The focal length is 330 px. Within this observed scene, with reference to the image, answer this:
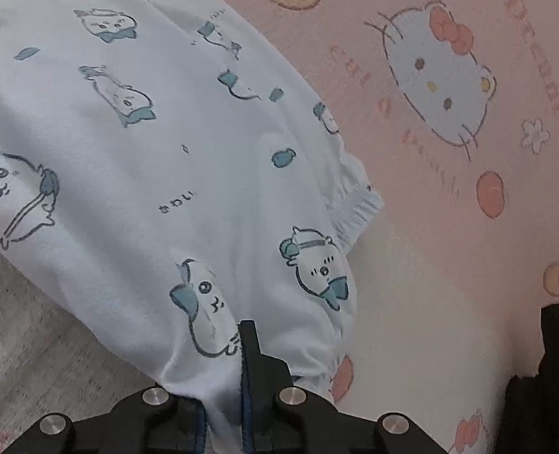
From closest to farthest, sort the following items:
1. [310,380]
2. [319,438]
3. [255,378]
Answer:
[319,438] < [255,378] < [310,380]

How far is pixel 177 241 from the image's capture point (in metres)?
0.10

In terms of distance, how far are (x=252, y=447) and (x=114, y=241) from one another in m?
0.07

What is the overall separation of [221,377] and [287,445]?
0.03 meters

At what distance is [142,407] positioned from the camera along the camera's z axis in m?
0.07

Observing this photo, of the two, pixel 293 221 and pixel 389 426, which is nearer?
pixel 389 426

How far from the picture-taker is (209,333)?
0.309ft

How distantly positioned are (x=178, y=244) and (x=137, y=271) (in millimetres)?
17

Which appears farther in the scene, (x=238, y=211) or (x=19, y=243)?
(x=238, y=211)

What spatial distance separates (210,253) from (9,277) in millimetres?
104

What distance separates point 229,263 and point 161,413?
63 mm

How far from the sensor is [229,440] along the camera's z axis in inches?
3.52

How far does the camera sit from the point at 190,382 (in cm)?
8.5

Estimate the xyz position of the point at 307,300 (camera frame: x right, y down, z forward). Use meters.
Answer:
(0.012, 0.031, 0.137)

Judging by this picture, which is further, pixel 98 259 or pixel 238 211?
pixel 238 211

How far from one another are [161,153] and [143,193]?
0.77 inches

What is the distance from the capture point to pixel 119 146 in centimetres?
9.8

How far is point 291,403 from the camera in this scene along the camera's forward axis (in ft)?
0.25

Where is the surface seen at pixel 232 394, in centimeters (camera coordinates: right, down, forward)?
(-1.2, 4.9, 8.9)

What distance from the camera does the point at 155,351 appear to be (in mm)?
89

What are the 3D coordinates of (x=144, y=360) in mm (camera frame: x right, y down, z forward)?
(-40, 41, 89)

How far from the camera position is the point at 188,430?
0.07 meters

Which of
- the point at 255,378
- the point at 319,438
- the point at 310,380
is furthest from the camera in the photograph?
the point at 310,380
